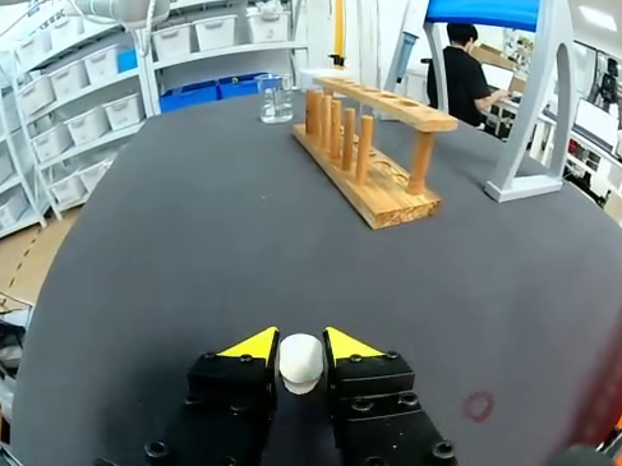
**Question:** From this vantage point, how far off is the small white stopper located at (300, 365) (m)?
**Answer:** roughly 0.09 meters

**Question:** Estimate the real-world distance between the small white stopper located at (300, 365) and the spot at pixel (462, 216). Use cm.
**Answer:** roughly 20 centimeters

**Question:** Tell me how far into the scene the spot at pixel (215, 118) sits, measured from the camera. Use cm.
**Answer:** roughly 51 centimeters

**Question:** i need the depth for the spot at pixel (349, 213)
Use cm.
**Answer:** roughly 22 centimeters

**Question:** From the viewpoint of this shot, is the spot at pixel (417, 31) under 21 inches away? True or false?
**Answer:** true

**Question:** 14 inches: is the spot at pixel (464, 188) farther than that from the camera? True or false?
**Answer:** false

